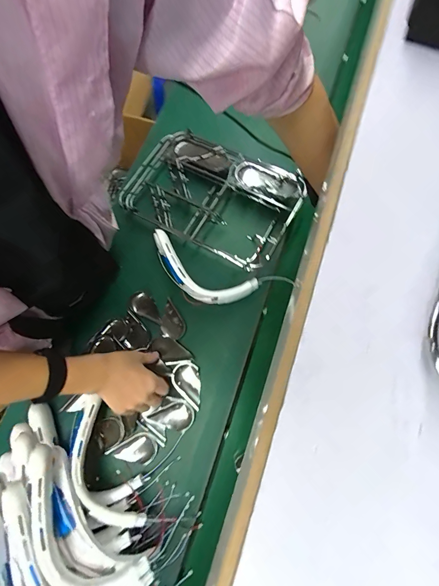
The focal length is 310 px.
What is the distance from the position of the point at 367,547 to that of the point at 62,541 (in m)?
0.476

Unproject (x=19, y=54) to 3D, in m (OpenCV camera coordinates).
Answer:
(-0.112, -0.133, 0.176)

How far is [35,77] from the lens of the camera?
18.9 cm

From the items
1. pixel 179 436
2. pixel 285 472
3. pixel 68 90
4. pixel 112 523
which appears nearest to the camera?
pixel 285 472

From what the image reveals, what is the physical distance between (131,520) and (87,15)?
57.9 centimetres

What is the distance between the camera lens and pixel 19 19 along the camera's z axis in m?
0.165

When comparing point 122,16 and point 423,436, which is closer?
point 423,436

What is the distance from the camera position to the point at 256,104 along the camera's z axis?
11.95 inches

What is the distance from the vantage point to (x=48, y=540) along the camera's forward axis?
1.347 ft

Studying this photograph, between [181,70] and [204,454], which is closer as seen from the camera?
[181,70]

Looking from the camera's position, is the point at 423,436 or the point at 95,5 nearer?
the point at 423,436

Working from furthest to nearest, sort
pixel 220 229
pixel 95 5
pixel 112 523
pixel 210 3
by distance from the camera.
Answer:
1. pixel 220 229
2. pixel 112 523
3. pixel 210 3
4. pixel 95 5

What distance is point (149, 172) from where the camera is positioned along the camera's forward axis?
689mm

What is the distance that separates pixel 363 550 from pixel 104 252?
481mm

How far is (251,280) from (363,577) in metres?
0.494

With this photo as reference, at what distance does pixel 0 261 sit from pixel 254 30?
0.276 m

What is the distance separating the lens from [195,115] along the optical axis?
2.279 ft

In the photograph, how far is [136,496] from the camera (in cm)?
52.7

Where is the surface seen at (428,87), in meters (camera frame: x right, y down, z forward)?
(0.146, -0.143, 0.220)

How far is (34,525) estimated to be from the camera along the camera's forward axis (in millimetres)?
408

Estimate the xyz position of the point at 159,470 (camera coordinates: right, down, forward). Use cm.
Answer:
(-10.2, 30.3, 53.9)

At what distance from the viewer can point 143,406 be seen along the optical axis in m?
0.513

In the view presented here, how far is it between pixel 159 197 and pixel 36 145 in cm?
46.0
